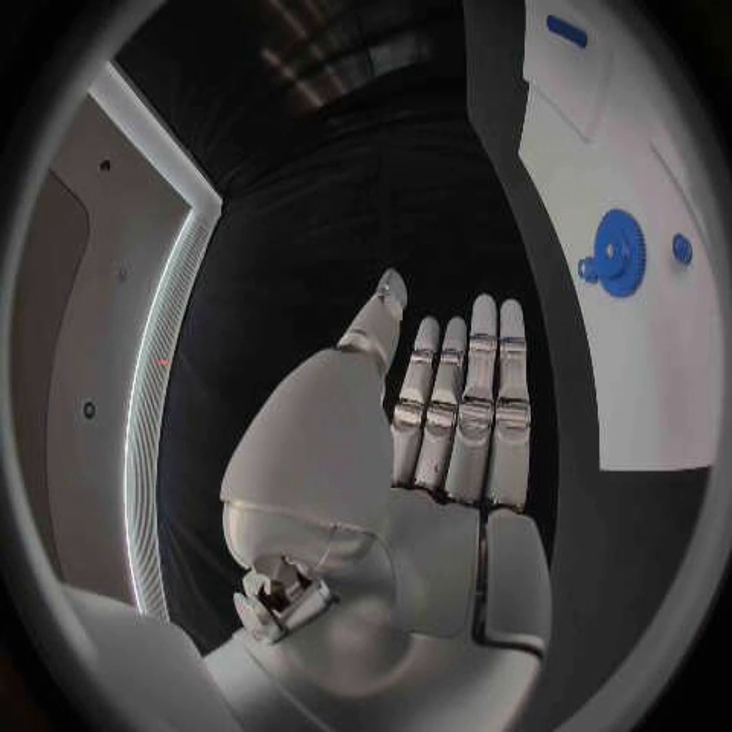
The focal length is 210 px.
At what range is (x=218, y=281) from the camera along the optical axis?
1.012m

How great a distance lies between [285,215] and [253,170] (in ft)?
1.905

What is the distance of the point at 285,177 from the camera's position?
1.024 meters

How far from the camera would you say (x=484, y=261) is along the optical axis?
23.93 inches

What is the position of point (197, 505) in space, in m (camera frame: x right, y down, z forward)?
(-0.860, 0.562, 0.747)

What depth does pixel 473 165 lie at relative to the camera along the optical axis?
700 mm

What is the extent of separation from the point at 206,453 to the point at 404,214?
1.235 meters

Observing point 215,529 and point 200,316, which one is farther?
point 200,316

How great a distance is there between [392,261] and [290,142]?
1.028 metres

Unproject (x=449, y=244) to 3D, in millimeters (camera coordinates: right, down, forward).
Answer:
(289, -348, 658)

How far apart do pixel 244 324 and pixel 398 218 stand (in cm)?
77.3

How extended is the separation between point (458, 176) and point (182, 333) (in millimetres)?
1732

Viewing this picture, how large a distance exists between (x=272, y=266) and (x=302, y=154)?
718mm

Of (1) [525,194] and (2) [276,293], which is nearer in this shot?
(1) [525,194]

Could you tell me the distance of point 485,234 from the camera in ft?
2.050

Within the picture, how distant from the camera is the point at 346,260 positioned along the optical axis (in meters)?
0.764

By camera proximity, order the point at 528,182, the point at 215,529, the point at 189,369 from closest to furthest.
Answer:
1. the point at 528,182
2. the point at 215,529
3. the point at 189,369

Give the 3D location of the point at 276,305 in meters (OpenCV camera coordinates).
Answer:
(-0.388, -0.208, 0.819)

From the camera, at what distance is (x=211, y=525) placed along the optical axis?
703mm

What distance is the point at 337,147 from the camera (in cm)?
95.2

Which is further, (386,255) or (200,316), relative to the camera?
(200,316)

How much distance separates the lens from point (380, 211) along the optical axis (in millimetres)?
771

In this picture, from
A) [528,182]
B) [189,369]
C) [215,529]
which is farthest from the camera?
[189,369]
